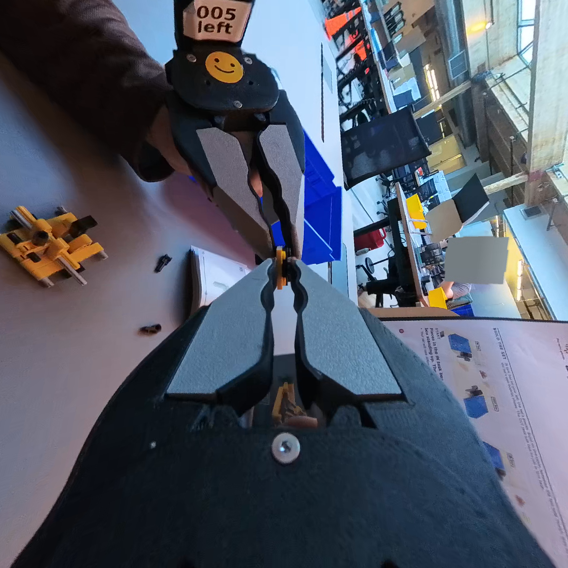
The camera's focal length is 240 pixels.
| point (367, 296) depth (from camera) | 276 cm |
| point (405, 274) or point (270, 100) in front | point (270, 100) |
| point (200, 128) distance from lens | 16 cm |
